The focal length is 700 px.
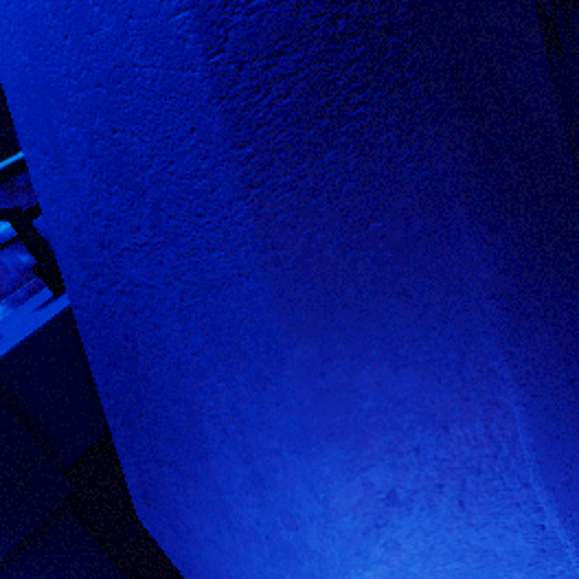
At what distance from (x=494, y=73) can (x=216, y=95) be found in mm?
631

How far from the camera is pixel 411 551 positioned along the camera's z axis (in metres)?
1.58

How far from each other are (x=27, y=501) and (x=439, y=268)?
1956 millimetres

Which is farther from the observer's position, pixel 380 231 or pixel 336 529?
pixel 336 529

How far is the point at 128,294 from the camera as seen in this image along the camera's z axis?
6.26 ft

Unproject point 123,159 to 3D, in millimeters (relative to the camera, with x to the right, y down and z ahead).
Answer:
(-381, -321, 1720)

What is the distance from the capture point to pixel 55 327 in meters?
2.89

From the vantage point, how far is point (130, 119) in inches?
64.9

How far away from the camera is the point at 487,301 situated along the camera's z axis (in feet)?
4.79

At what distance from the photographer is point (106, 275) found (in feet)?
6.43

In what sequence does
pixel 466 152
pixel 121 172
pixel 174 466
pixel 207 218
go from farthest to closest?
pixel 174 466, pixel 121 172, pixel 207 218, pixel 466 152

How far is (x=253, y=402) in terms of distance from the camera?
5.43ft

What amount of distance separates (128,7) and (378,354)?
3.01ft

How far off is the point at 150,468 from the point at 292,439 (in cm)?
68

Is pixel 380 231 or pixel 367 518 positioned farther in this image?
pixel 367 518

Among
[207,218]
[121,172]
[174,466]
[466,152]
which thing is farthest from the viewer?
[174,466]

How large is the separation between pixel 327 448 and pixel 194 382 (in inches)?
16.6

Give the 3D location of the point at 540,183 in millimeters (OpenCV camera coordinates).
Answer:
(615, -261, 1619)

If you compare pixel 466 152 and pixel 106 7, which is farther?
pixel 106 7

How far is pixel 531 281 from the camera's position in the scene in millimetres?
1562

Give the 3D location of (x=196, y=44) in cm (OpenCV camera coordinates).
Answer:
(-18, -50, 140)

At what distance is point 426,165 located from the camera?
141 centimetres

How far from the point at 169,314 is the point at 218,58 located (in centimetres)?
67
